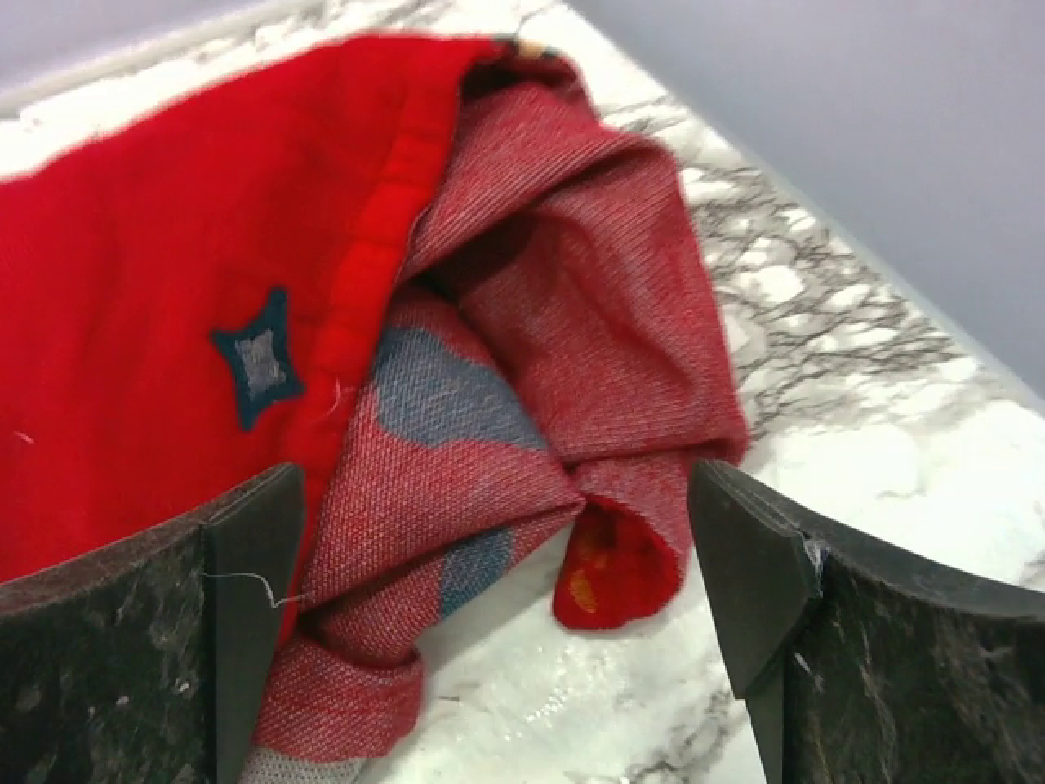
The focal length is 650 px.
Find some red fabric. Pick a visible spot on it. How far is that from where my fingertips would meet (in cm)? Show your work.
Where the fingertips would meet: at (496, 474), depth ~ 14.9 cm
Red fabric: at (531, 237), depth ~ 21.4 cm
Forward = object depth - fingertip depth = 21.4 - 14.9 = 6.5 cm
Right of the fingertips ~ 0.9 cm
Down from the fingertips ~ -7.0 cm
Straight-line distance = sqrt(forward**2 + right**2 + down**2) = sqrt(6.5**2 + 0.9**2 + (-7.0)**2) = 9.6 cm
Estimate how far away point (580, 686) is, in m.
0.212
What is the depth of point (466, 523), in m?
0.179
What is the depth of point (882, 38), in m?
0.285
